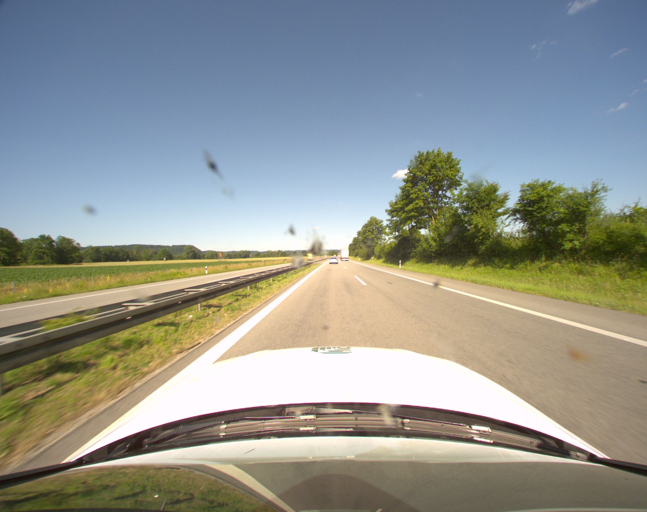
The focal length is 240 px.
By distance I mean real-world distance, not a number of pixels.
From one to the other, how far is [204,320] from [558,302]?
34.2 feet

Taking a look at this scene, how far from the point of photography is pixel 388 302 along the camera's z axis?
7.89 meters

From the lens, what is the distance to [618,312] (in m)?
6.40

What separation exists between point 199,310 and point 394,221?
122 feet

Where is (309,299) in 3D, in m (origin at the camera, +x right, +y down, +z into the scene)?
(-0.69, 1.59, 8.75)

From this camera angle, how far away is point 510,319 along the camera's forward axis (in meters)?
5.69

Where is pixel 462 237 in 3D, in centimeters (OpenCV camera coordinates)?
(1237, -151, 2225)

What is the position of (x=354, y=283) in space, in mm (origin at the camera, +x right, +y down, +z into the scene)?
(1507, 1601, 13808)

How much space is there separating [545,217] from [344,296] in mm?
13788

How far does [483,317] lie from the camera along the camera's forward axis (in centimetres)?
588

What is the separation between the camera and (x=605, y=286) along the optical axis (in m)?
9.35

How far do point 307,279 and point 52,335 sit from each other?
13.8m

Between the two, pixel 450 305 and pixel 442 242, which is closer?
pixel 450 305

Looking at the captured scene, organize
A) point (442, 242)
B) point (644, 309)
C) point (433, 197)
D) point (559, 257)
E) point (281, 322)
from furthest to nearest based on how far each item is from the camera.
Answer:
point (433, 197) → point (442, 242) → point (559, 257) → point (644, 309) → point (281, 322)

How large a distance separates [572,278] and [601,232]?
2.54 meters

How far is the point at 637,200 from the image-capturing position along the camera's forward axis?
1337cm

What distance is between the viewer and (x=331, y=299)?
852 cm

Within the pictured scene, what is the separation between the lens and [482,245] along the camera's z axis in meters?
19.2

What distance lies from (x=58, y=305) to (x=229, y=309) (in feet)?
28.1

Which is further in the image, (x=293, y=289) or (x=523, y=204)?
(x=523, y=204)

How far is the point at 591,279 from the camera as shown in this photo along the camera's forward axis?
10.7 metres

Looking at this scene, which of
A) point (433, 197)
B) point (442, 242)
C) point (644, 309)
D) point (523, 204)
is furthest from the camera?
point (433, 197)

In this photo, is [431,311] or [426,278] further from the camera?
[426,278]
